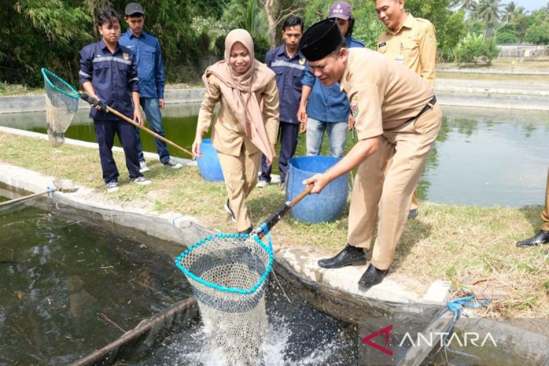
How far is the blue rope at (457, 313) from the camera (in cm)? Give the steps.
Edge pixels: (444, 343), (489, 299)
Actual size ≈ 35.4 cm
Size in pixels = √((489 − 444)² + (343 − 299)²) = 63 px
Focal length ≈ 430 px
Depth = focal length × actual size / size in pixels = 430 × 35.4 / 63 = 241.6 cm
